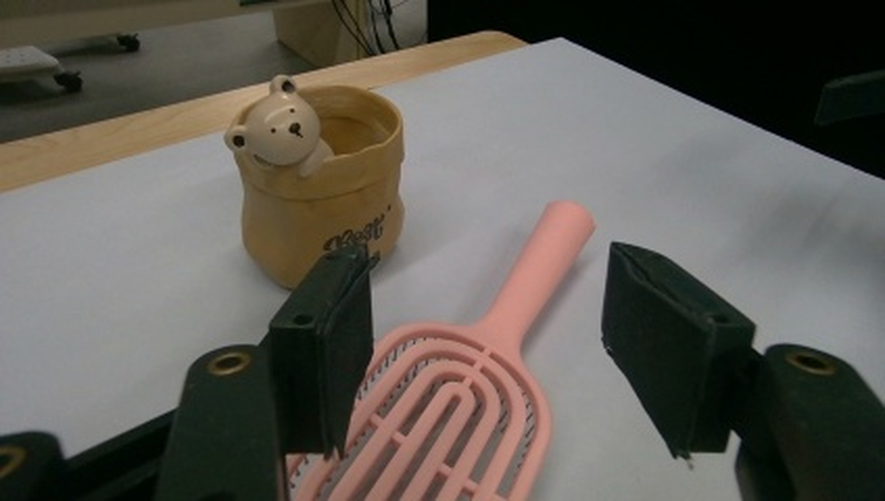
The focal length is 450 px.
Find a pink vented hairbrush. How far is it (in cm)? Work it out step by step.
Pixel: (449, 422)
Opposite edges: (404, 326), (549, 439)
Span in the image = √((549 - 404)² + (439 - 326)²) = 184 px
Physical span ≈ 6.8 cm
Distance = focal length · physical span / span in the image = 450 · 6.8 / 184 = 16.6 cm
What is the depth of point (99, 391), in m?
0.185
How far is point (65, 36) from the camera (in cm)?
106.3
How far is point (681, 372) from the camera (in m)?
0.077
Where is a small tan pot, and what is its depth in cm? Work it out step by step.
Pixel: (318, 213)
Opposite edges: (244, 192), (400, 177)
Span in the image = √((400 - 244)² + (192 - 177)²) = 157 px
Physical span ≈ 7.2 cm
Distance = focal length · physical span / span in the image = 450 · 7.2 / 157 = 20.6 cm
